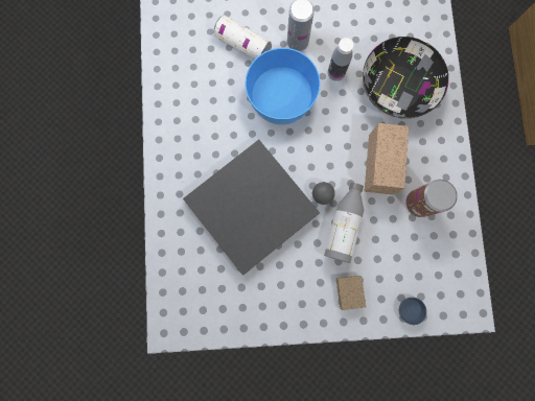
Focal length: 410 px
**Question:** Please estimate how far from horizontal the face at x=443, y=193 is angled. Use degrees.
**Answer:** About 0 degrees

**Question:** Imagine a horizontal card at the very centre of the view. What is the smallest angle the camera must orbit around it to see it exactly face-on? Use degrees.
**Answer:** About 8 degrees

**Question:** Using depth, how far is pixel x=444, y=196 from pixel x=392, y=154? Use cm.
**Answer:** About 14 cm

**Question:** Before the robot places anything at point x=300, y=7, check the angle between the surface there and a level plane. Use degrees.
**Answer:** About 0 degrees

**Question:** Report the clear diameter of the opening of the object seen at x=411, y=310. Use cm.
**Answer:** About 6 cm

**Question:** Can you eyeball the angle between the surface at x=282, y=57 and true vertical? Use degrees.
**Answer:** About 9 degrees

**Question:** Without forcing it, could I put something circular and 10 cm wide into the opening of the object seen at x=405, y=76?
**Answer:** Yes

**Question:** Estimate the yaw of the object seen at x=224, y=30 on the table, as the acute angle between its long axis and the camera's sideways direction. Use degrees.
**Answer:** About 32 degrees

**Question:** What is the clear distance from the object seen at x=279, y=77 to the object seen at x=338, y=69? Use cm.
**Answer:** About 4 cm

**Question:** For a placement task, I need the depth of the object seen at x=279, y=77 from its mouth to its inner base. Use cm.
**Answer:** About 7 cm

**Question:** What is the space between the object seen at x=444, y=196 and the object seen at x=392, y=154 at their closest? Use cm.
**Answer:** About 3 cm

